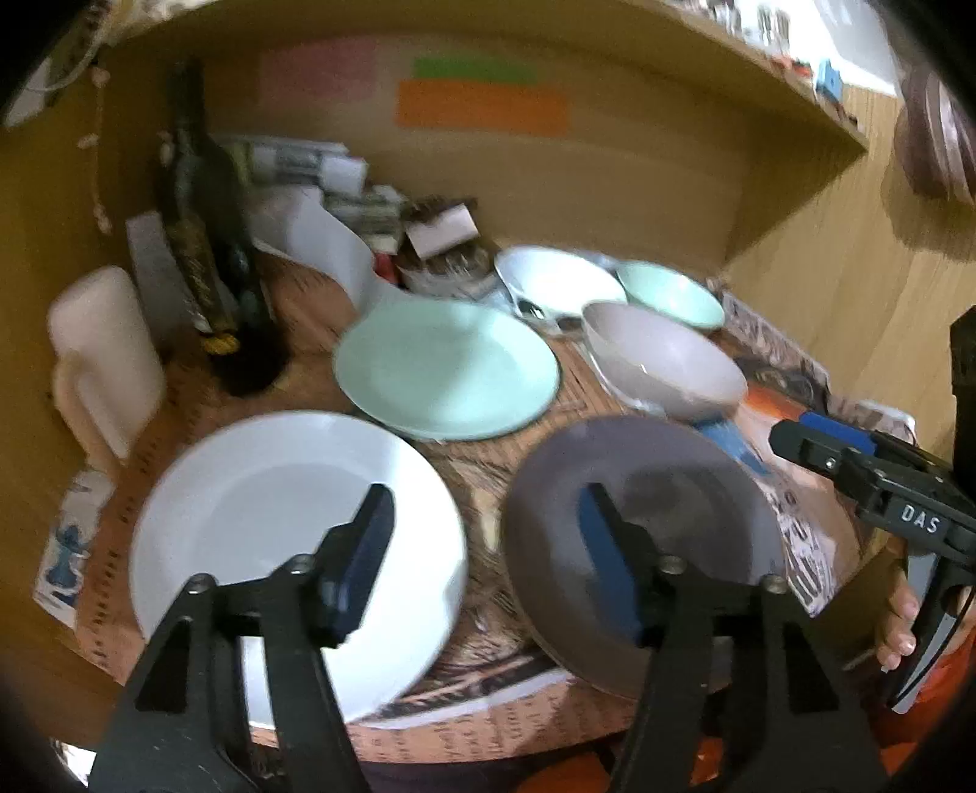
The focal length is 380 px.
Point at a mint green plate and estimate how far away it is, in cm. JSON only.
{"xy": [438, 370], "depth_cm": 31.3}
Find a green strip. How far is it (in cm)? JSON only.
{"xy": [486, 70], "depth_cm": 31.0}
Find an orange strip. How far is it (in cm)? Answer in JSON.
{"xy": [425, 103], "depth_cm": 33.1}
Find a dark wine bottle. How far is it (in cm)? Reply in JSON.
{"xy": [201, 207], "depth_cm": 17.7}
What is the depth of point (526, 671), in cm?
14.4
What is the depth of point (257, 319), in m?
0.256
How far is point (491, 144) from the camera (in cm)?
37.7
